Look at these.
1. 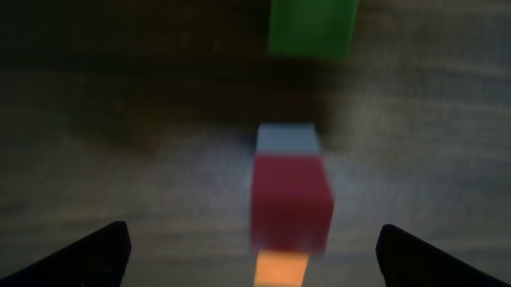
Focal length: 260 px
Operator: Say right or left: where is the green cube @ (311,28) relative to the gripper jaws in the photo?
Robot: right
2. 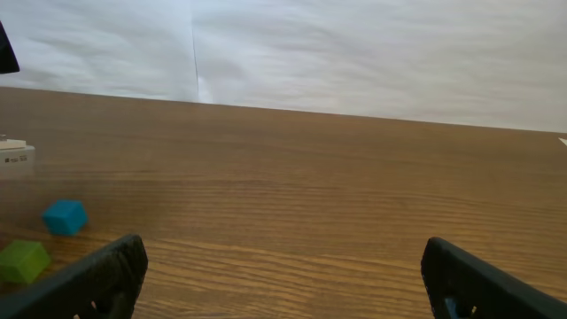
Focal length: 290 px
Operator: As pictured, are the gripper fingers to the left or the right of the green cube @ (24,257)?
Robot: right
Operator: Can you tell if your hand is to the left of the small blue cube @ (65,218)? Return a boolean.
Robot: False
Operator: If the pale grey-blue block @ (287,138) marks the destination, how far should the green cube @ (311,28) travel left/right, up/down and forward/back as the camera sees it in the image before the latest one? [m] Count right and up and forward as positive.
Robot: -0.003, -0.033, +0.030
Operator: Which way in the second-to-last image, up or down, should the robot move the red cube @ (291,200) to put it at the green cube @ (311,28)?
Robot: up
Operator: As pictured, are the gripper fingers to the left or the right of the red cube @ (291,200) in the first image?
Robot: left
